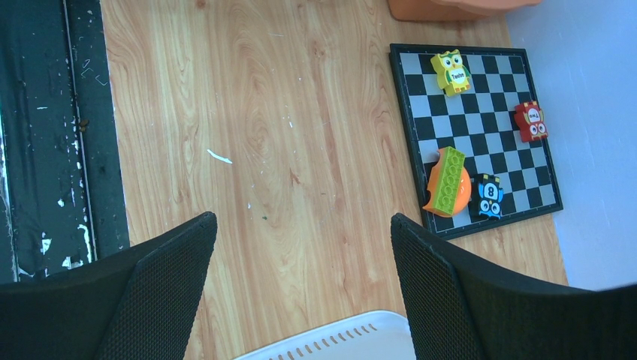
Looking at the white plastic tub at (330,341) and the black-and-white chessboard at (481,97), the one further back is the black-and-white chessboard.
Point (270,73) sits 0.45 metres from the camera.
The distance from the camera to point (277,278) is 0.41 metres.
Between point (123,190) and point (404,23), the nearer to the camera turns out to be point (123,190).
